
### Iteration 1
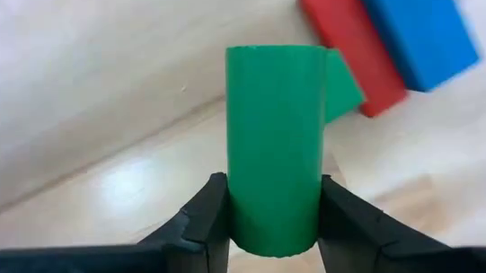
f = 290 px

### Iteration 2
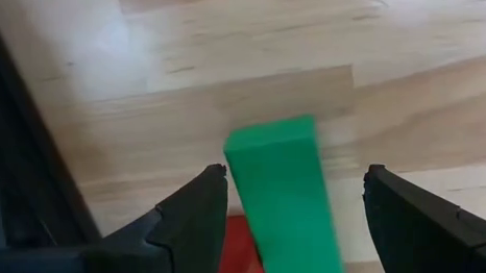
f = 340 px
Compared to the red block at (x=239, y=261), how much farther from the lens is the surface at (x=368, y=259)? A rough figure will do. approx. 21 millimetres
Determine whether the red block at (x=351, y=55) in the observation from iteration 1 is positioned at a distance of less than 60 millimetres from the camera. no
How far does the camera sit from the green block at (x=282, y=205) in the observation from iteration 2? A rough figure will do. approx. 116 millimetres
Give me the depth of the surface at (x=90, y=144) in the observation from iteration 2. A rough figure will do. approx. 135 millimetres
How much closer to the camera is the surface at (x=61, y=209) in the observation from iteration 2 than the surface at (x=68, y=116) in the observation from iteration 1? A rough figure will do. 46 millimetres
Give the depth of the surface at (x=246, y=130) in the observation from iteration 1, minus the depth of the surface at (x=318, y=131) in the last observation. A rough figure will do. -37 millimetres
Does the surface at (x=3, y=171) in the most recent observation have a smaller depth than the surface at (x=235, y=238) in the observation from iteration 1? no
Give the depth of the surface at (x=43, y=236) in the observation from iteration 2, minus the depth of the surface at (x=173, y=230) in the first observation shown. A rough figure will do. 61 millimetres
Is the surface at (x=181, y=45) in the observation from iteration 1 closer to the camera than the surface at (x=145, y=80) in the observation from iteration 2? no
